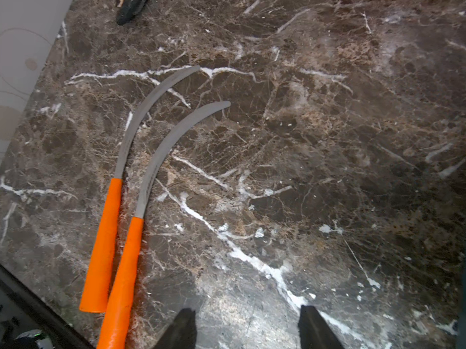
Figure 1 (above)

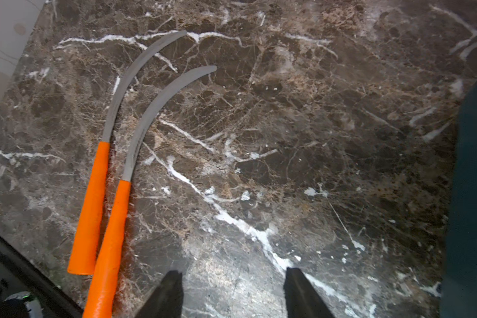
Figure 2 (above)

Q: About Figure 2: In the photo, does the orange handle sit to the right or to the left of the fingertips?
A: left
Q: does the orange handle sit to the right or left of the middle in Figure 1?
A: left
